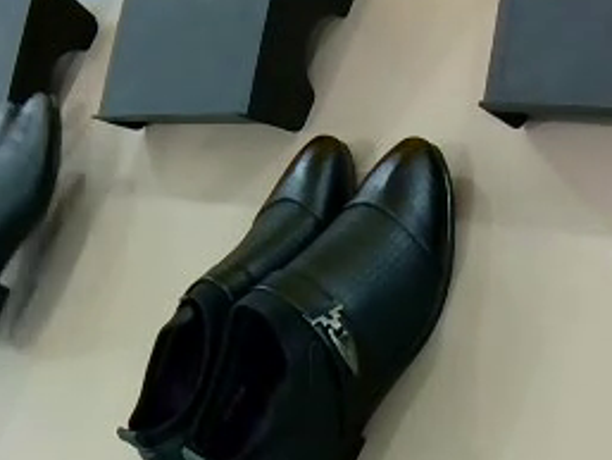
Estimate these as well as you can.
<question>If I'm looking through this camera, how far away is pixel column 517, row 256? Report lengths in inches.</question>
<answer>About 21.2 inches.</answer>
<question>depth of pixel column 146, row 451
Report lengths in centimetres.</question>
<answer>About 54.0 centimetres.</answer>
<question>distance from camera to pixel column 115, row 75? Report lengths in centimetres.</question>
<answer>About 80.8 centimetres.</answer>
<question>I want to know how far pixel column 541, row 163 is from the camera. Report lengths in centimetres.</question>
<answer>About 55.9 centimetres.</answer>
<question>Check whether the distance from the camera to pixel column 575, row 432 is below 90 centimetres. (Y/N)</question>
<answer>Y.</answer>
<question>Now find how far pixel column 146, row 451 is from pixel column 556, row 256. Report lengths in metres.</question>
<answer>About 0.289 metres.</answer>
